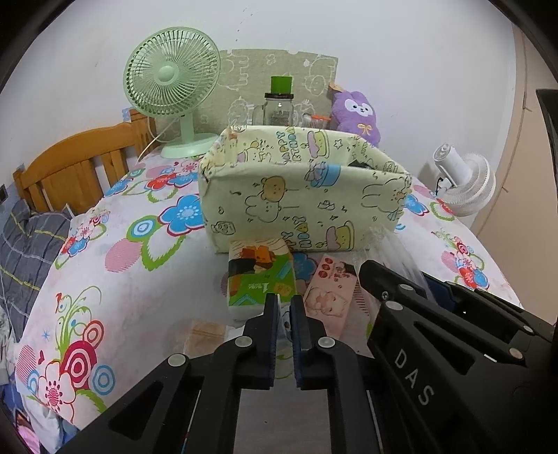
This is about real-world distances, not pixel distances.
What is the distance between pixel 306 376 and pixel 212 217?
15.6cm

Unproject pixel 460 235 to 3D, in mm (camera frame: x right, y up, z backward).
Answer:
(312, 15, -278)

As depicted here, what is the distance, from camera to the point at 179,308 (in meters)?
0.169

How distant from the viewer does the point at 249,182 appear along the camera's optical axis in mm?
162

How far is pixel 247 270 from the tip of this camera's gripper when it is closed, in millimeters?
56

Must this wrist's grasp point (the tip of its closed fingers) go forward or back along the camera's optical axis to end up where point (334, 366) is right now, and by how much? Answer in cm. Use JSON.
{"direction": "back", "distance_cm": 7.1}

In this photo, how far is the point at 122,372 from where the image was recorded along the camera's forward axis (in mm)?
115

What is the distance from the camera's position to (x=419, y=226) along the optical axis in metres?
0.284

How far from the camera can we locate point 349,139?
28.2 cm

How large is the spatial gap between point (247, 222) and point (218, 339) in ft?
0.332

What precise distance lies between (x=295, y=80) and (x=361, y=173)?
0.547m

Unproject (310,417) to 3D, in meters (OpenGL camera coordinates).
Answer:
(0.020, -0.118, -0.111)

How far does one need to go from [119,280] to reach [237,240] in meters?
0.143

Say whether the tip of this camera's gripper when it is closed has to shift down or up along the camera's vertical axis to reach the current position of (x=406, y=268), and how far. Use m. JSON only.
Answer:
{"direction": "up", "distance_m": 0.021}

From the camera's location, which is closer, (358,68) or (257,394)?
(257,394)

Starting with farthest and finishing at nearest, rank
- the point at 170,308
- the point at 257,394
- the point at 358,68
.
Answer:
the point at 358,68, the point at 170,308, the point at 257,394

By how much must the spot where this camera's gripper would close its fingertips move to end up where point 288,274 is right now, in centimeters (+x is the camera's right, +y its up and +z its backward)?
(0.6, 1.0, -4.7)

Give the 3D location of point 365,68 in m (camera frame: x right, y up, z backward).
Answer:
(0.267, 0.559, -0.473)

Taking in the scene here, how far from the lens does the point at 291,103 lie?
1.465 ft

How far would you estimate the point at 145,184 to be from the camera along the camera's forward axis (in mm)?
342

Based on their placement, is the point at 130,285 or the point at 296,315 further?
the point at 130,285

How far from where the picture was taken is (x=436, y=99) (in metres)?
0.523

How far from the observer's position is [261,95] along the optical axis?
528mm

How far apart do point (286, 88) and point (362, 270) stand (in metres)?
0.489

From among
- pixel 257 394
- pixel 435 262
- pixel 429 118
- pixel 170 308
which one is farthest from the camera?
pixel 429 118

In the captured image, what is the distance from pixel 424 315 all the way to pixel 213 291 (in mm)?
169

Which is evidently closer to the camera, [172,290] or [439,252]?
[172,290]
